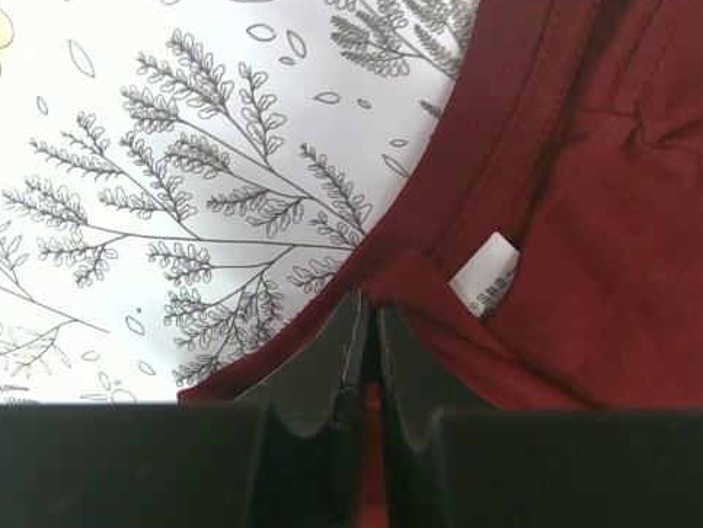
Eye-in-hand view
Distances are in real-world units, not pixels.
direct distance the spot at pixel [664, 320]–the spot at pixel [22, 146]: 17.8 centimetres.
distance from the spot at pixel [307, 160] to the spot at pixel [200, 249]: 4.1 centimetres.
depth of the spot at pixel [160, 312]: 17.0 centimetres.
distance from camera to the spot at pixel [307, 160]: 14.4 centimetres.
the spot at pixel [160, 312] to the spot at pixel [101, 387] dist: 3.8 centimetres.
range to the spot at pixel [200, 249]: 15.9 centimetres.
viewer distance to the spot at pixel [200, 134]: 14.5 centimetres.
